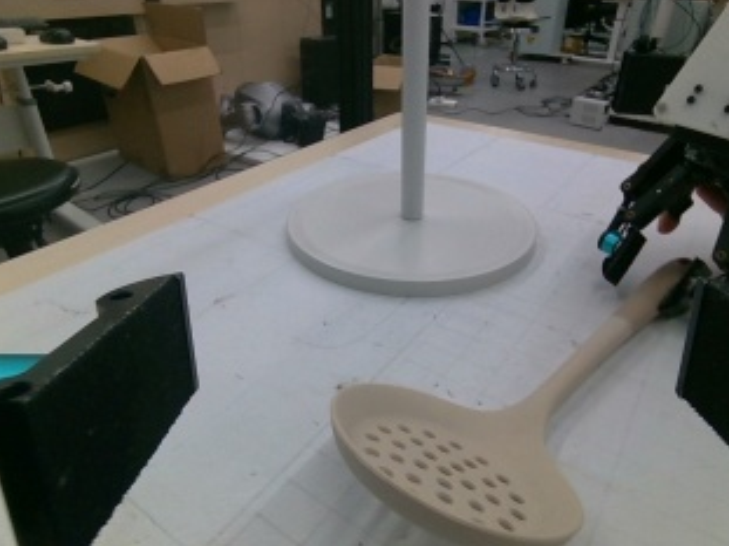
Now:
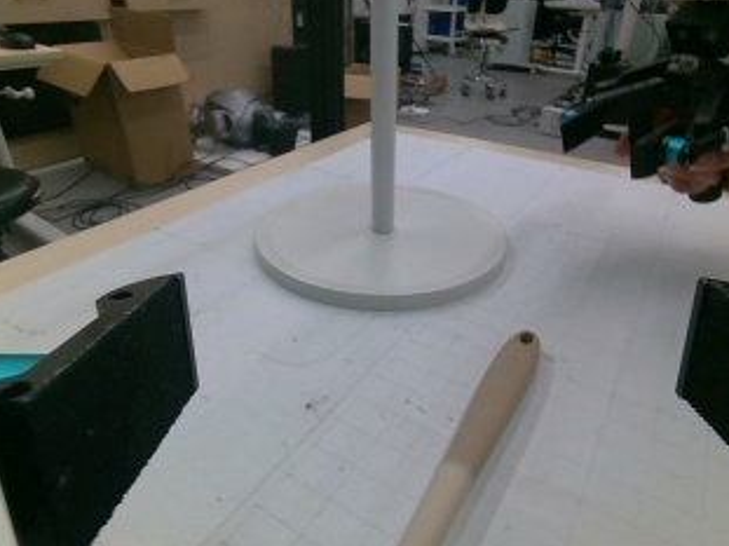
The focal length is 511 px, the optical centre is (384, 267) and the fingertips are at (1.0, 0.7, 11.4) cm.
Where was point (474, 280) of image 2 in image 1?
[504, 267]
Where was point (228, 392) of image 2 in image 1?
[261, 372]
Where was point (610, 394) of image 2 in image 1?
[641, 383]
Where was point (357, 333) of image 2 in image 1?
[387, 318]
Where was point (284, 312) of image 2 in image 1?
[315, 297]
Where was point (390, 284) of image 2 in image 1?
[419, 271]
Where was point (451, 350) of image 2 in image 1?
[480, 336]
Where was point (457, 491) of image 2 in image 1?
[484, 473]
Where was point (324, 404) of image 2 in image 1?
[355, 385]
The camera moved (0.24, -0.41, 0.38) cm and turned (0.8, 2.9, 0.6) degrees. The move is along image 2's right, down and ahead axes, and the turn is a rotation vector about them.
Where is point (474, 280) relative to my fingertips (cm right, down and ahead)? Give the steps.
Same point in image 1: (504, 267)
Lens distortion: small
Without the rotation = (504, 267) rotated by (-0.8, -2.9, -0.6) degrees = (477, 273)
Disparity in y = 273 - 280 = -7 px, too small to triangulate
Depth ≈ 36.7 cm
Right of the camera = (x - centre x) · depth / focal length = (474 - 384) · 36.7 / 511 = 6.5 cm
Down from the camera = (y - centre y) · depth / focal length = (280 - 267) · 36.7 / 511 = 0.9 cm
From the fingertips = (right, down, depth) - fingertips = (6.5, 0.9, 36.7) - (1.0, 0.7, 11.4) = (5.5, 0.2, 25.3) cm
Would closing now pinch that exact spot? no
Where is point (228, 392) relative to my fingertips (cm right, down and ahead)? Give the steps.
Same point in image 1: (261, 372)
Lens distortion: small, but the point shifts too little to triangulate reliably
Depth ≈ 27.7 cm
Right of the camera = (x - centre x) · depth / focal length = (228 - 384) · 27.7 / 511 = -8.5 cm
Down from the camera = (y - centre y) · depth / focal length = (392 - 267) · 27.7 / 511 = 6.8 cm
From the fingertips = (right, down, depth) - fingertips = (-8.5, 6.8, 27.7) - (1.0, 0.7, 11.4) = (-9.5, 6.1, 16.3) cm
Would closing now pinch that exact spot? no
